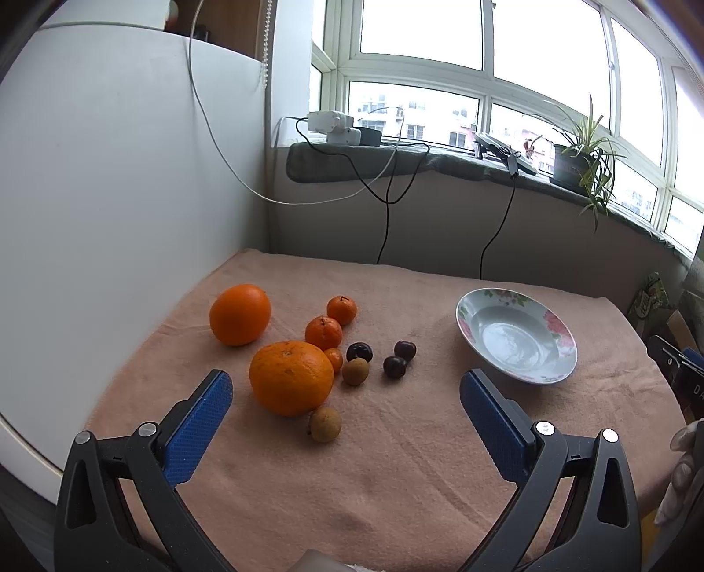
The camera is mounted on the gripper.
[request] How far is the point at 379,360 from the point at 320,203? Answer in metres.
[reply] 0.393 metres.
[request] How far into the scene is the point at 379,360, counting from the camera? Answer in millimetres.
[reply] 287 millimetres.
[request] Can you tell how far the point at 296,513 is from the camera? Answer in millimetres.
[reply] 144 millimetres.
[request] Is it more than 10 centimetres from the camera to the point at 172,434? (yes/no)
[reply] No.
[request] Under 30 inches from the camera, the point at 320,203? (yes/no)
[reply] Yes.
